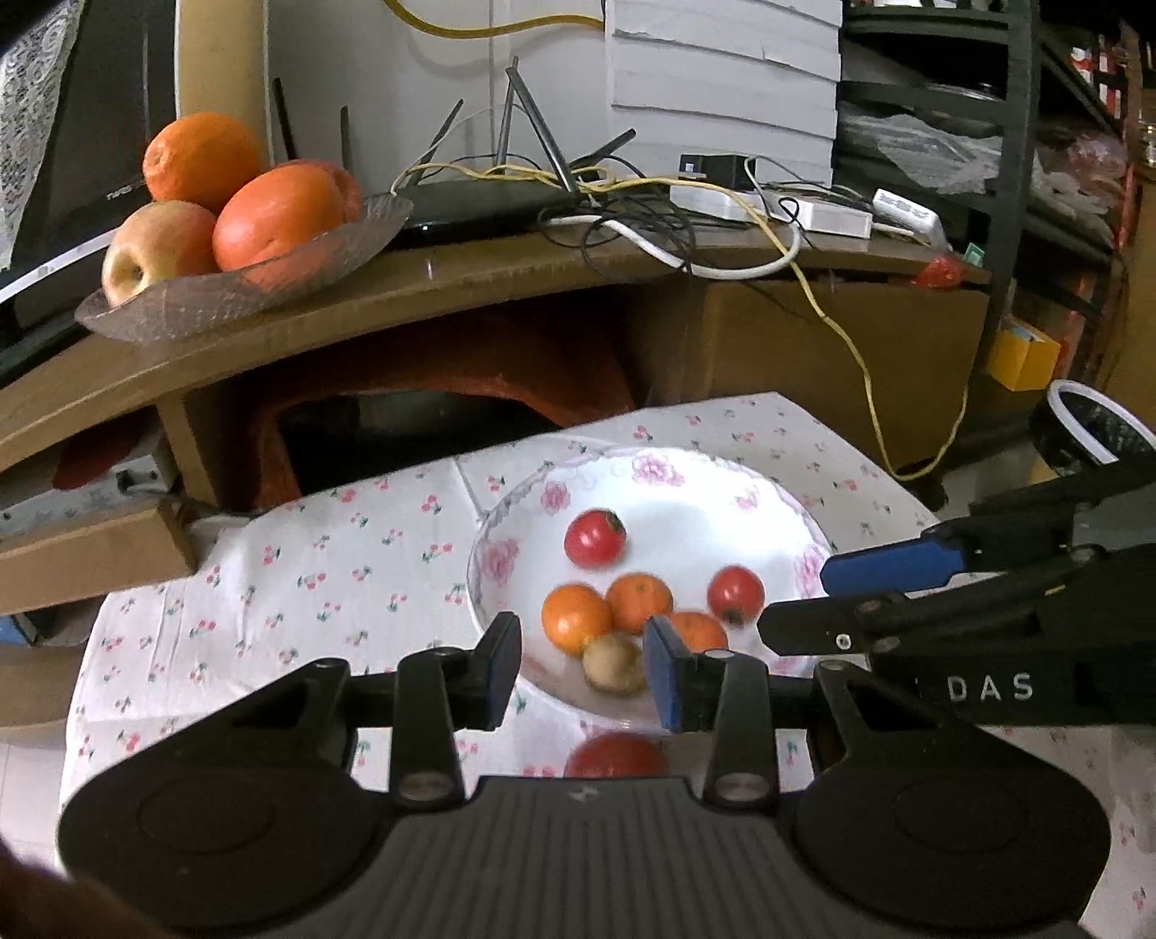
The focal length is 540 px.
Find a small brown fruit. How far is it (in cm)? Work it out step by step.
Location: (613, 663)
Opposite edges: (607, 634), (618, 696)
Apparent size = sqrt((618 - 607)^2 + (696 - 634)^2) = 63 px
Real size: about 2.7 cm
Distance = focal length * real size / apparent size = 540 * 2.7 / 63 = 23.1 cm
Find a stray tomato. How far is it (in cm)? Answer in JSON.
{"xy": [615, 755], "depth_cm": 18.0}
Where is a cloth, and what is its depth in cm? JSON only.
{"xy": [326, 578], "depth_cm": 29.3}
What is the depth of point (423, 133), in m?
0.55
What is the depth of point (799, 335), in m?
0.44
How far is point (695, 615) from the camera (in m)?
0.23
